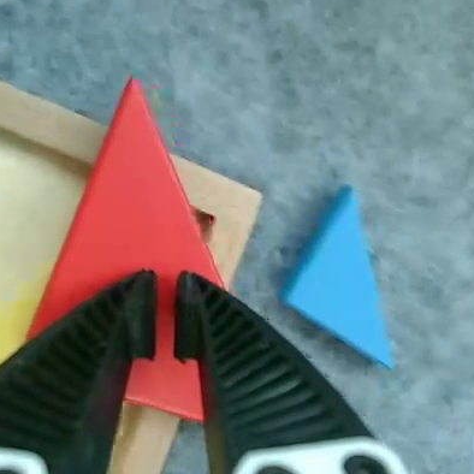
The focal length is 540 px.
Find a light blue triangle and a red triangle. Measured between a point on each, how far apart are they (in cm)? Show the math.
Light blue triangle: pixel (339, 276), depth ≈ 14.3 cm
Red triangle: pixel (128, 223), depth ≈ 13.3 cm
Difference in the image plane ≈ 5.7 cm
Depth difference = 14.3 − 13.3 = 1.0 cm
Total distance = √(difference in the image plane² + depth difference²) = √(5.7² + 1.0²) = 5.8 cm
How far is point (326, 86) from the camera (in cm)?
15.1
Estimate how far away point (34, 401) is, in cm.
8.6
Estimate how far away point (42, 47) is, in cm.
14.4
